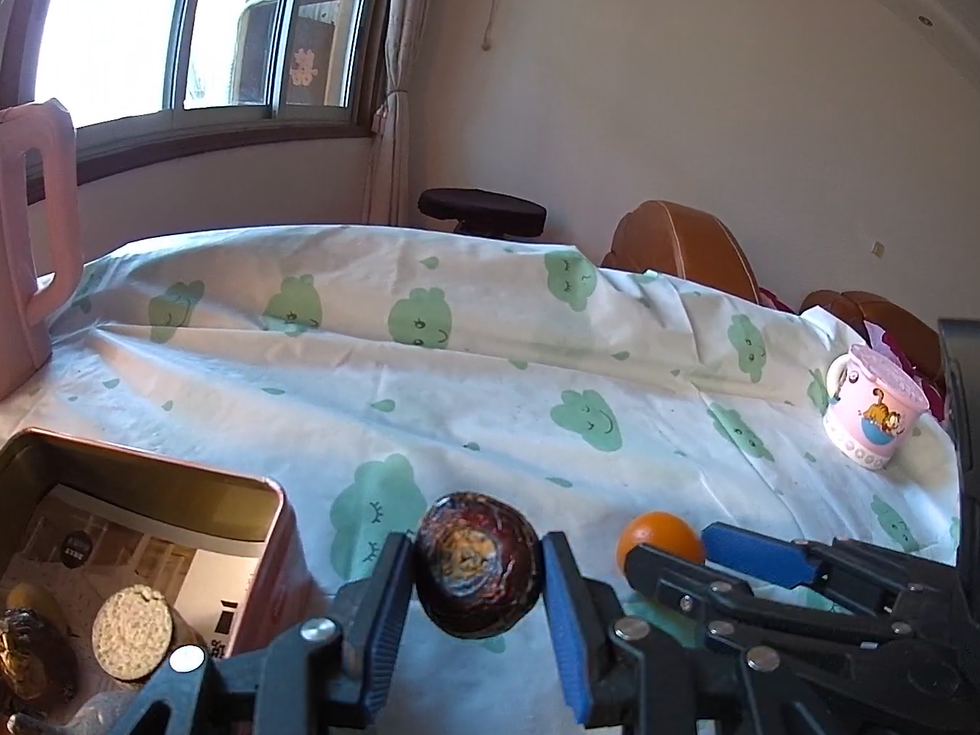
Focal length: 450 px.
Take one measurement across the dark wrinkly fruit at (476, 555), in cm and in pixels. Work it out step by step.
Physical span: about 4.0 cm
Edge pixels: (471, 492), (483, 638)
Span in the image = sqrt((483 - 471)^2 + (638 - 492)^2) = 146 px
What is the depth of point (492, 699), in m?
0.129
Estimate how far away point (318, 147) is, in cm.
148.5
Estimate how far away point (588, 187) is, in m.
2.035
